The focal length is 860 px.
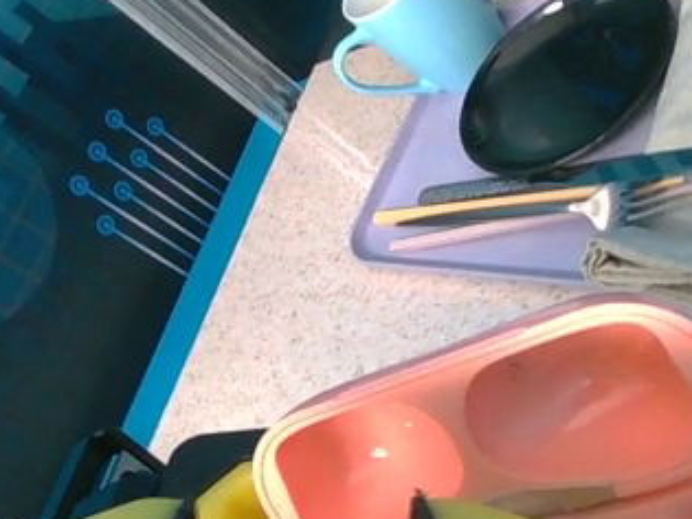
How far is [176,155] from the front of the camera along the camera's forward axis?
83.1cm

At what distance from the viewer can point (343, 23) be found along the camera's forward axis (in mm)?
782

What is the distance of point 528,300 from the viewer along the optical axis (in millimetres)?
498

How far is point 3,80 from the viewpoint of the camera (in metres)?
0.718

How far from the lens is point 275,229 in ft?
2.413

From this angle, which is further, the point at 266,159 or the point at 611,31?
the point at 266,159

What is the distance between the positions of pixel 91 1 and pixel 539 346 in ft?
2.528

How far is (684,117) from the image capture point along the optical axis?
0.461 m

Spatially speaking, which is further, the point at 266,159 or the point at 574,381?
the point at 266,159

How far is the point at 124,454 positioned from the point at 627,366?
10.7 cm

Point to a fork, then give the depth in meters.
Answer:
[618,210], 0.453 meters

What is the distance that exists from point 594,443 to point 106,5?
779 mm

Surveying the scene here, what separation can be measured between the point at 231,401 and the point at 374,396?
559 millimetres

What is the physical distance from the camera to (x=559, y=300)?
0.482 metres

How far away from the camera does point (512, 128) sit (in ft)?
1.820

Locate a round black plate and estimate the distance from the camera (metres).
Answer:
(572, 73), 0.546 metres

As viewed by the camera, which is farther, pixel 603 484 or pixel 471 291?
pixel 471 291

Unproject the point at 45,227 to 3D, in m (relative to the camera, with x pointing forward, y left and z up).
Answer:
(0.734, 0.263, 0.028)

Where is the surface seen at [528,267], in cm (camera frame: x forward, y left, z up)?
(50.5, -10.4, -0.4)

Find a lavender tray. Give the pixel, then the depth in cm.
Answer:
(378, 236), 61.9 cm

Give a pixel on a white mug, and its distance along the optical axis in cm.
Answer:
(418, 3), 56.8 cm
